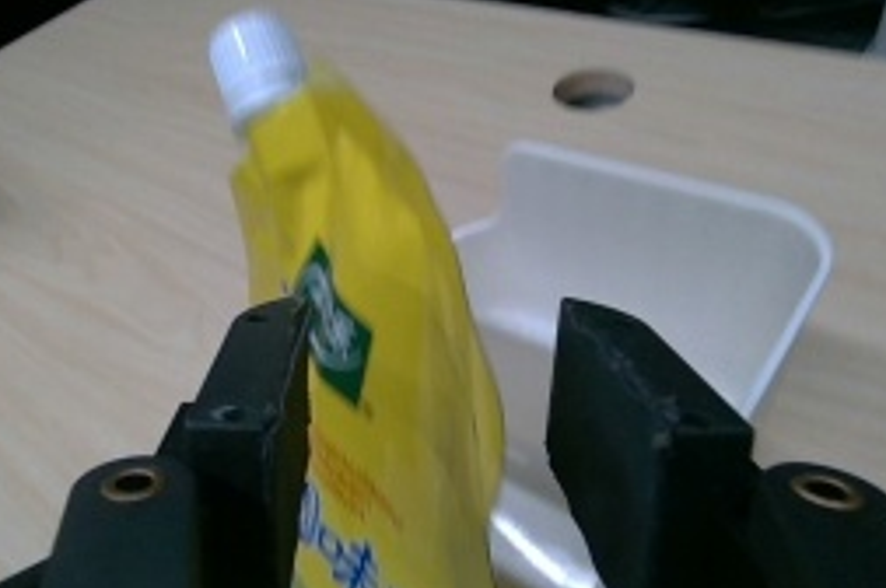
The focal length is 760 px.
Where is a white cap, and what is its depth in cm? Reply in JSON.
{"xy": [257, 57], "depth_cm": 16.2}
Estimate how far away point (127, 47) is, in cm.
66.6
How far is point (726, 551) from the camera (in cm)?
7.1
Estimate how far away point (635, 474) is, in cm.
7.5
